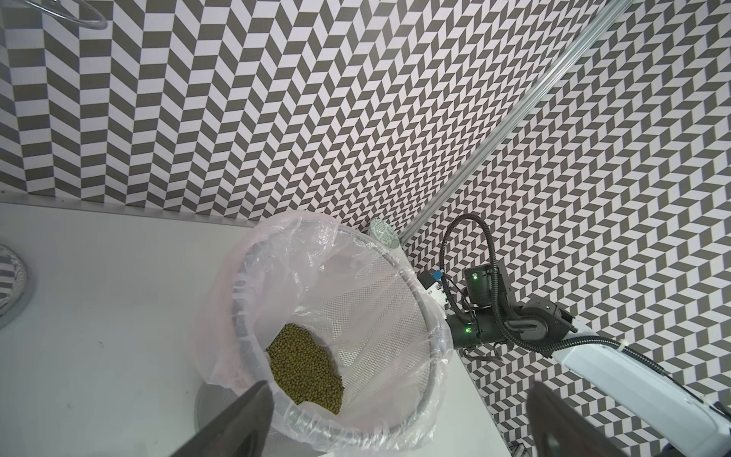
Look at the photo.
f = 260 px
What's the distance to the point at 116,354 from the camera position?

34.5 centimetres

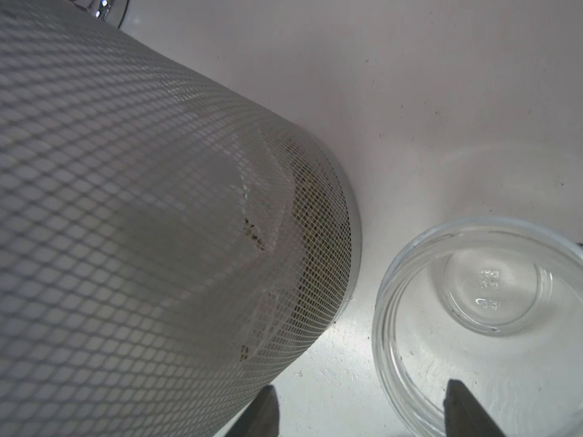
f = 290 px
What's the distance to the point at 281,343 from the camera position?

15.5 centimetres

